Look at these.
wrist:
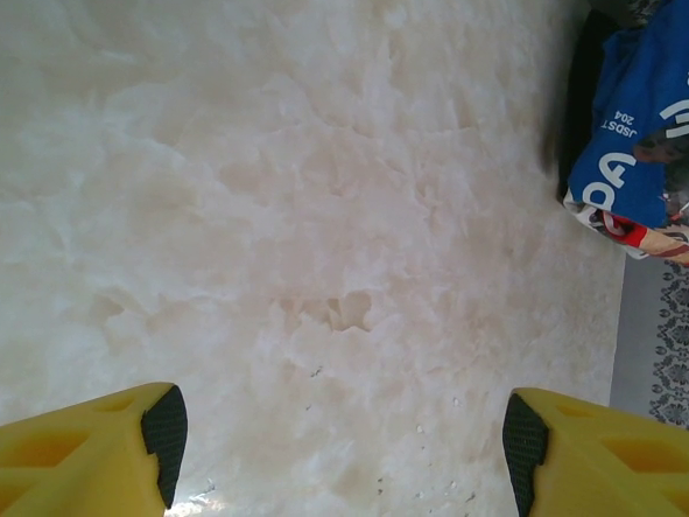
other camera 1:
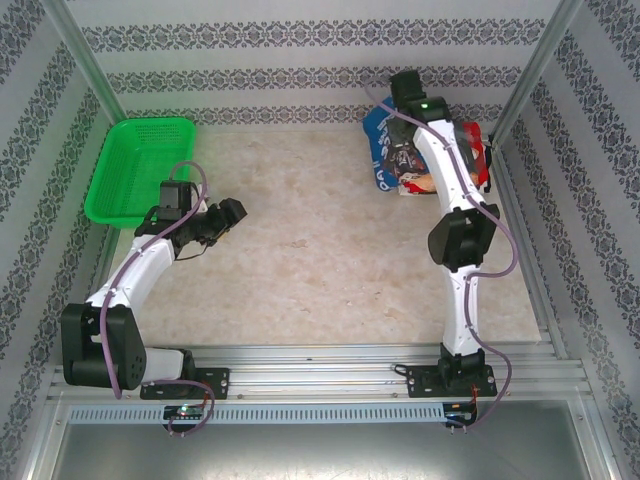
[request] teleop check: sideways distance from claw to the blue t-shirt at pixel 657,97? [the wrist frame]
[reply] 27.7 centimetres to the right
